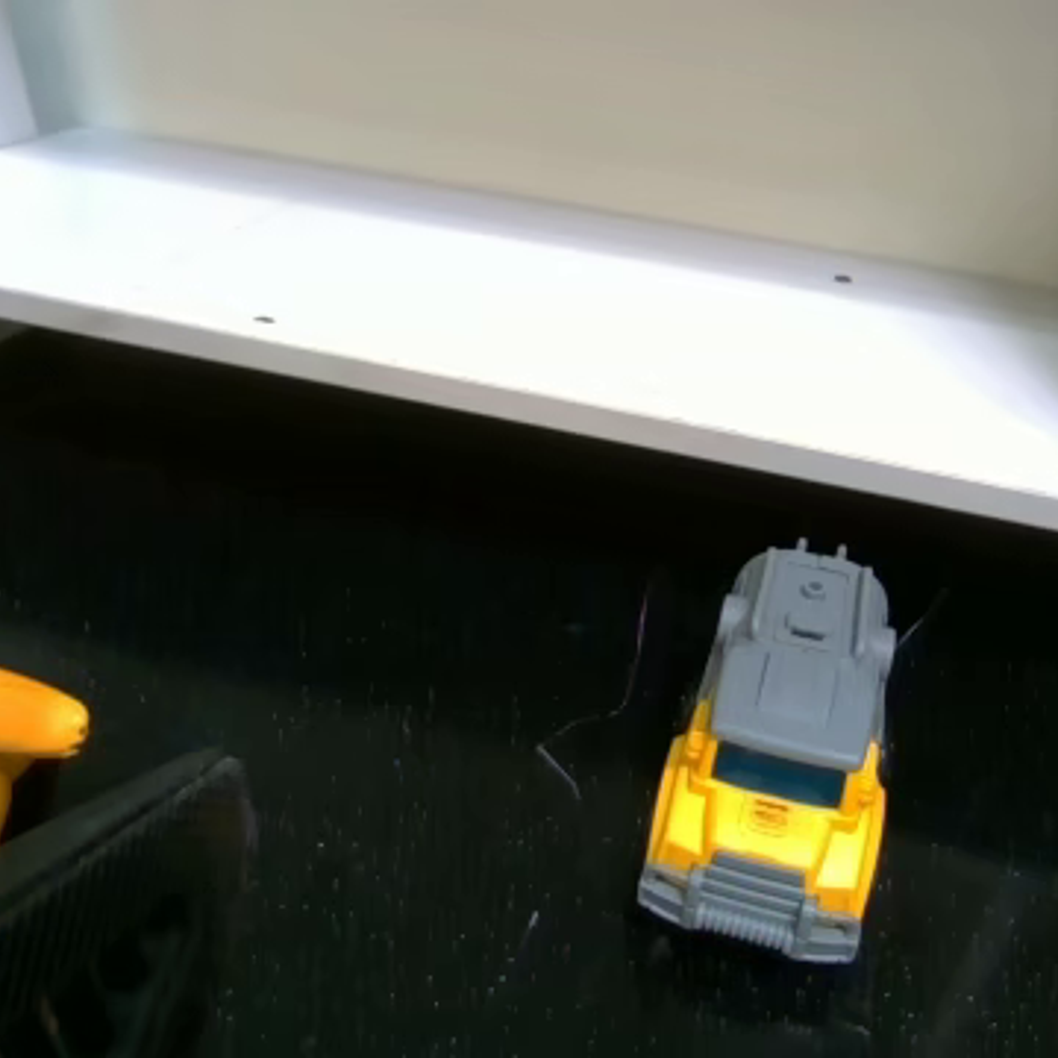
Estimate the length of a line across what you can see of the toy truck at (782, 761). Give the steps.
Physical size ≈ 10.8 cm
Endpoints: (743, 938), (828, 556)
Size in pixels = √((828 - 743)² + (938 - 556)²) = 391 px
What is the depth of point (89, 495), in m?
0.399
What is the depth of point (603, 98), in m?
0.435
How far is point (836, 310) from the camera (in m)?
0.390
